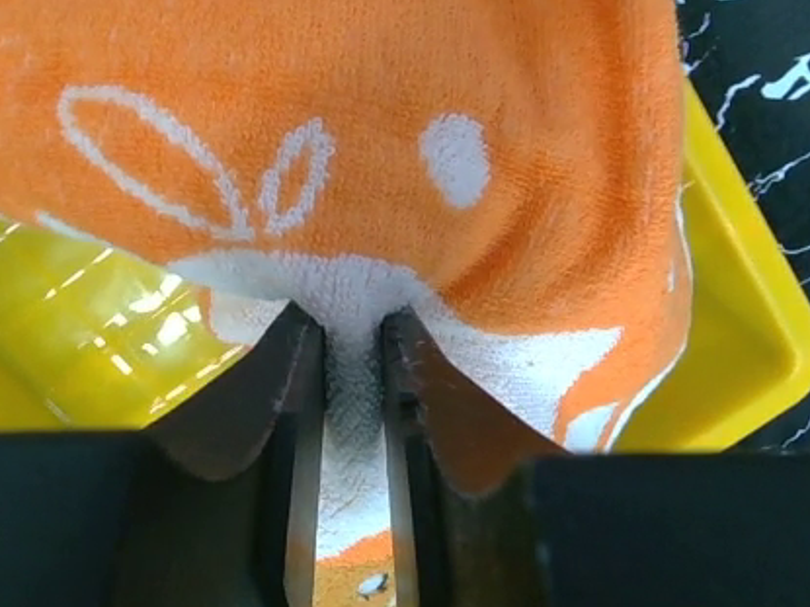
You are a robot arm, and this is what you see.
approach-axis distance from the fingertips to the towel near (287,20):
2.3 centimetres.
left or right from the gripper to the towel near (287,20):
Left.
